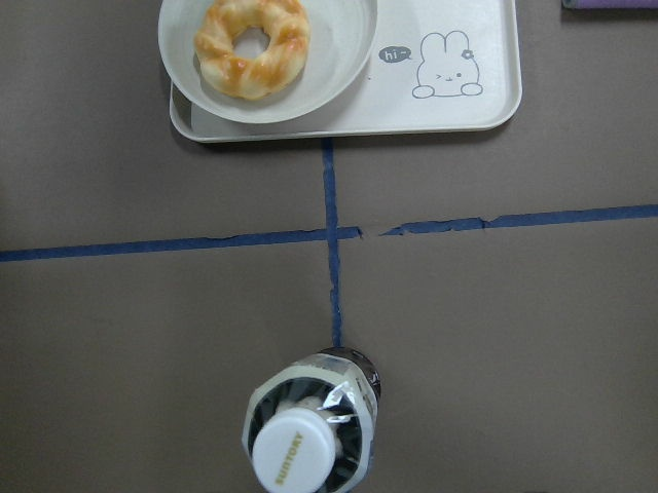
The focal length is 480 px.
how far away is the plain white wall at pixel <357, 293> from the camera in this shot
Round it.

This image doesn't seem to have a plain white wall in it.

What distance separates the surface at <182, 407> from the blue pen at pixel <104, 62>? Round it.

I don't see a blue pen.

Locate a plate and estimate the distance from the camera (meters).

<350, 62>, 0.42 m

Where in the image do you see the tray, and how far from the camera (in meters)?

<483, 113>, 0.41 m

